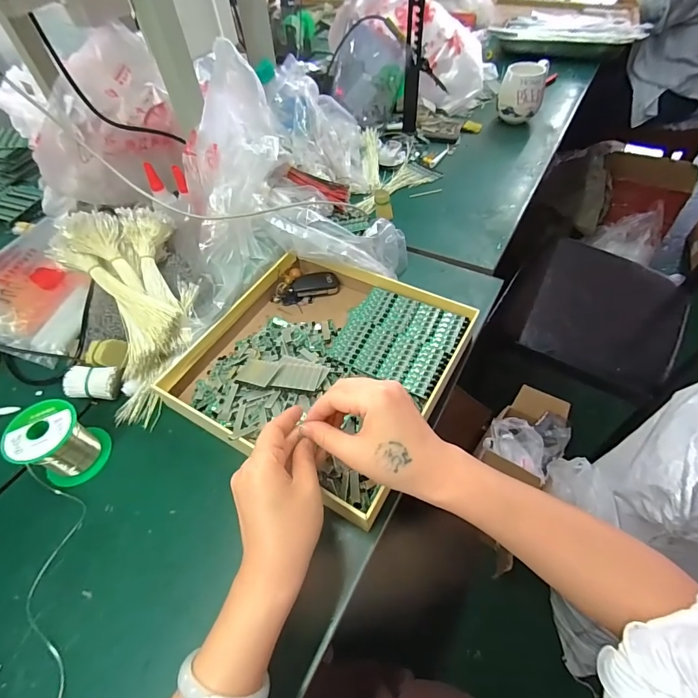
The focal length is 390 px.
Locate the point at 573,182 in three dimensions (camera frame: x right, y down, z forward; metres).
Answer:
(0.874, -0.649, 1.519)

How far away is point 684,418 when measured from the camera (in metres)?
0.563

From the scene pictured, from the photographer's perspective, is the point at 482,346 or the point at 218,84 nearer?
the point at 218,84

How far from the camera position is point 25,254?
0.552 m

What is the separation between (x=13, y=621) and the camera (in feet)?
1.115

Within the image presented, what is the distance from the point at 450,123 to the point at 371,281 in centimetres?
54.7

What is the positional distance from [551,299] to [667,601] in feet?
2.721

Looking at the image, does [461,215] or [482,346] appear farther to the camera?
[482,346]

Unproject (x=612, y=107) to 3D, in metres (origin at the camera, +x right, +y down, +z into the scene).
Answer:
(0.929, -0.854, 1.377)

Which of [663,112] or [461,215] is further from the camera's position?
[663,112]

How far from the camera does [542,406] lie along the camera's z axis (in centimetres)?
82.5

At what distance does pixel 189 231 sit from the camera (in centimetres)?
50.1

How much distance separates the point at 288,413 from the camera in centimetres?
33.2

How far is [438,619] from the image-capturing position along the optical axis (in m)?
0.937

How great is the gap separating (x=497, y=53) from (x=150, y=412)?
1.286 meters

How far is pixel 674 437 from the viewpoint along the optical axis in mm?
554

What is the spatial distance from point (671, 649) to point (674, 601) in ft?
0.102

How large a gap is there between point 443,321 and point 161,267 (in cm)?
38.9

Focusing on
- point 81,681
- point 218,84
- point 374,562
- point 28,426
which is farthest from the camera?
point 374,562

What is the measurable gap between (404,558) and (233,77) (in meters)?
1.068

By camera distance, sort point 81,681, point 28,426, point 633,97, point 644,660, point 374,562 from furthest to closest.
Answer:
point 633,97
point 374,562
point 28,426
point 81,681
point 644,660

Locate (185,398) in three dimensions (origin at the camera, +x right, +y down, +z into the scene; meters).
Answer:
(-0.201, 0.060, 0.472)

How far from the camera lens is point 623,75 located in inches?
51.43
